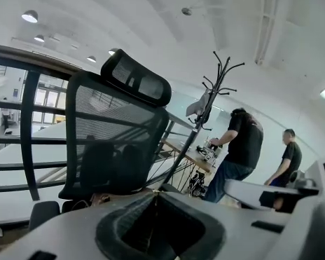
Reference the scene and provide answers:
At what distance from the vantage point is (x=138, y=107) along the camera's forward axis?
484 millimetres

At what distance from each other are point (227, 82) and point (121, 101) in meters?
3.007

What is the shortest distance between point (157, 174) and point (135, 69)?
4.825 ft

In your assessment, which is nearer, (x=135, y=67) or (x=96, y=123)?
(x=96, y=123)

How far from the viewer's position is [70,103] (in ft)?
0.887

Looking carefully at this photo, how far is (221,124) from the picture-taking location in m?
4.281

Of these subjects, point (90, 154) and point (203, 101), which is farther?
point (203, 101)

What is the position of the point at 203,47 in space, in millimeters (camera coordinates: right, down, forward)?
(1291, -2567, 2761)

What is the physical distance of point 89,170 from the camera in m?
0.350

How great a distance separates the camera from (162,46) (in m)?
3.393

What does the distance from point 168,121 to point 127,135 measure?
0.881ft

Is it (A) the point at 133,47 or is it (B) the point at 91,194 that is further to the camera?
(A) the point at 133,47

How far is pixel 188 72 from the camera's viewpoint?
3.046 meters

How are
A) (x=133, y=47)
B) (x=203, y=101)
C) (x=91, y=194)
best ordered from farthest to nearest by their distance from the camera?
(x=133, y=47), (x=203, y=101), (x=91, y=194)

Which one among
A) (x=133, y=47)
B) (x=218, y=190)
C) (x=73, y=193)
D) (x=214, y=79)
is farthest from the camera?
(x=133, y=47)

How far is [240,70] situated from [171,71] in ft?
6.726

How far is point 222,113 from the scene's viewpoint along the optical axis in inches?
165.79

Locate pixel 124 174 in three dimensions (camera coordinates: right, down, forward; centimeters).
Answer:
(-19.3, 22.8, 48.6)

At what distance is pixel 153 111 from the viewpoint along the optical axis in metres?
0.550

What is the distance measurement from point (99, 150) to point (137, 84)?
13.08 inches

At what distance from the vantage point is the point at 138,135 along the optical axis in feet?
1.669

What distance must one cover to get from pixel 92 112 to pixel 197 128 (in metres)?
0.772

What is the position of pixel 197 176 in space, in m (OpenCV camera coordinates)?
(0.564, 0.743, 1.561)
